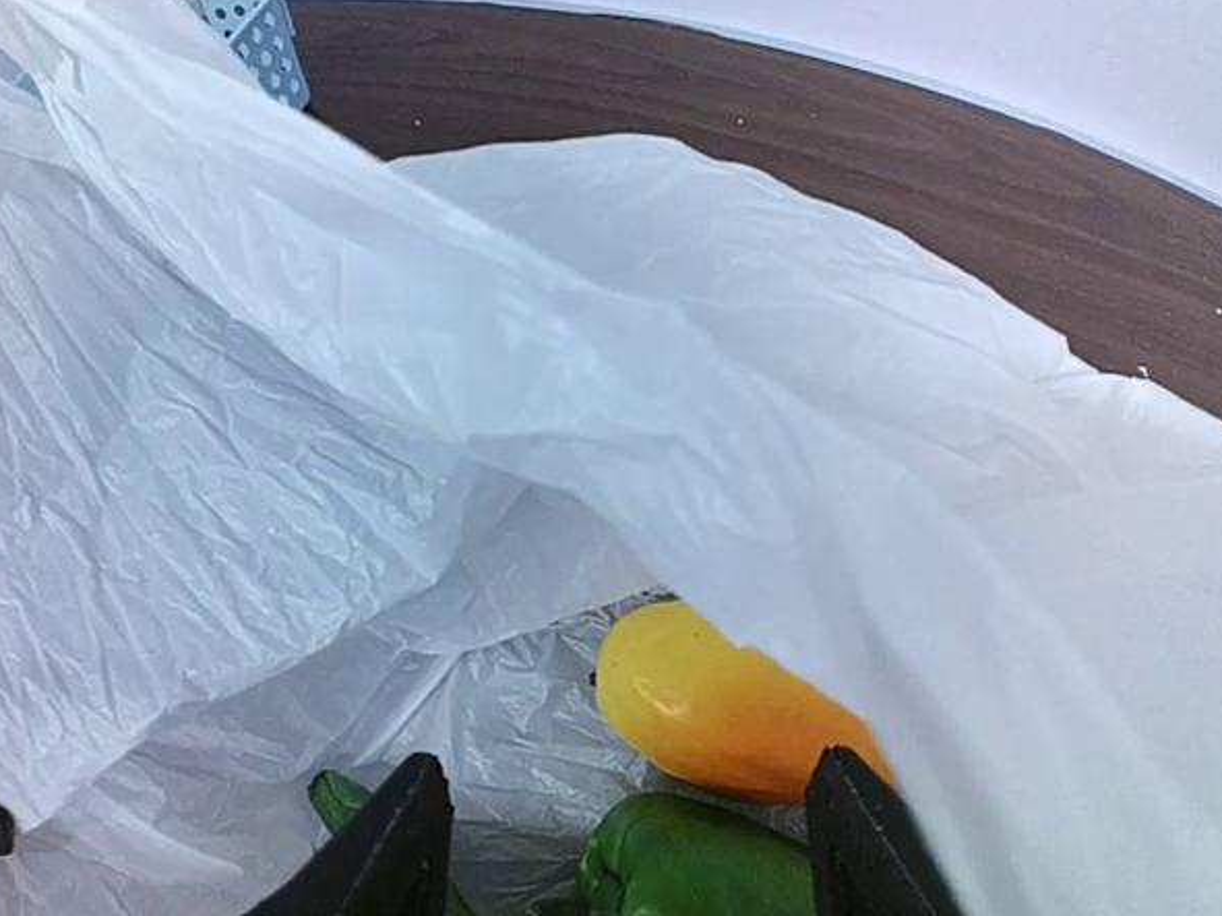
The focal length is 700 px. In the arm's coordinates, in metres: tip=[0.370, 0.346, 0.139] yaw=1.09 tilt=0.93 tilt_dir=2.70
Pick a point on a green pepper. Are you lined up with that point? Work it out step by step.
Green pepper: at (664, 855)
Spot straight below the gripper: (649, 784)
Offset right in the image ≈ 0.003 m
Offset up in the image ≈ -0.017 m
Image right, in the arm's axes = (cos(yaw), sin(yaw)) = (cos(1.09), sin(1.09)) = (0.462, 0.887)
Image up, in the arm's axes = (-sin(yaw), cos(yaw)) = (-0.887, 0.462)
Move = offset right × image right + offset up × image up = 0.003 × (0.462, 0.887) + (-0.017) × (-0.887, 0.462) = (0.016, -0.005) m
New position = tip + move = (0.370, 0.346) + (0.016, -0.005) = (0.386, 0.341) m
Length of the move = √(0.016² + (-0.005)²) = 0.017 m
Lined up (within 0.02 m)? 0.017 < 0.02, so yes
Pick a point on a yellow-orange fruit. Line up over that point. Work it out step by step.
Yellow-orange fruit: at (724, 720)
Spot straight below the gripper: (649, 784)
Offset right in the image ≈ 0.019 m
Offset up in the image ≈ 0.016 m
Image right, in the arm's axes = (cos(yaw), sin(yaw)) = (cos(1.09), sin(1.09)) = (0.462, 0.887)
Image up, in the arm's axes = (-sin(yaw), cos(yaw)) = (-0.887, 0.462)
Move = offset right × image right + offset up × image up = 0.019 × (0.462, 0.887) + 0.016 × (-0.887, 0.462) = (-0.005, 0.024) m
New position = tip + move = (0.370, 0.346) + (-0.005, 0.024) = (0.365, 0.370) m
Length of the move = √((-0.005)² + 0.024²) = 0.025 m
Already lined up (within 0.02 m)? 0.025 ≥ 0.02, so no
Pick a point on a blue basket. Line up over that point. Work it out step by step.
Blue basket: at (251, 17)
Spot straight below the gripper: (649, 784)
Offset right in the image ≈ -0.188 m
Offset up in the image ≈ 0.323 m
Image right, in the arm's axes = (cos(yaw), sin(yaw)) = (cos(1.09), sin(1.09)) = (0.462, 0.887)
Image up, in the arm's axes = (-sin(yaw), cos(yaw)) = (-0.887, 0.462)
Move = offset right × image right + offset up × image up = -0.188 × (0.462, 0.887) + 0.323 × (-0.887, 0.462) = (-0.373, -0.018) m
New position = tip + move = (0.370, 0.346) + (-0.373, -0.018) = (-0.003, 0.328) m
Length of the move = √((-0.373)² + (-0.018)²) = 0.373 m
Already lined up (within 0.02 m)? 0.373 ≥ 0.02, so no
